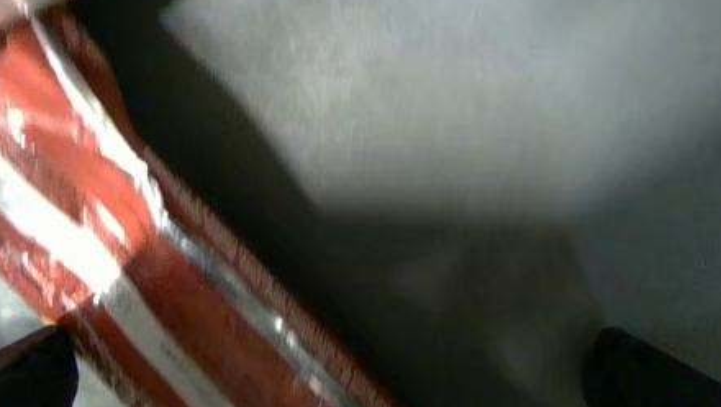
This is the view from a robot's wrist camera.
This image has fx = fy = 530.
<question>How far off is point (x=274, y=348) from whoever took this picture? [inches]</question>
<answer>I'd estimate 3.3 inches.</answer>
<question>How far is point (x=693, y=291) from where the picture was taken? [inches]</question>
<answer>Estimated at 3.8 inches.</answer>
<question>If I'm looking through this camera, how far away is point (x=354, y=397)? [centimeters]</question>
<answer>8.9 centimeters from the camera.</answer>
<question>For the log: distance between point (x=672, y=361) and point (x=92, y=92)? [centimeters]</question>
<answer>Roughly 9.4 centimeters in a straight line.</answer>
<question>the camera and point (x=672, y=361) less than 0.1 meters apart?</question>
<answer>yes</answer>
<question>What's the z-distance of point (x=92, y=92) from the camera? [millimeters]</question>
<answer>74 millimeters or so.</answer>
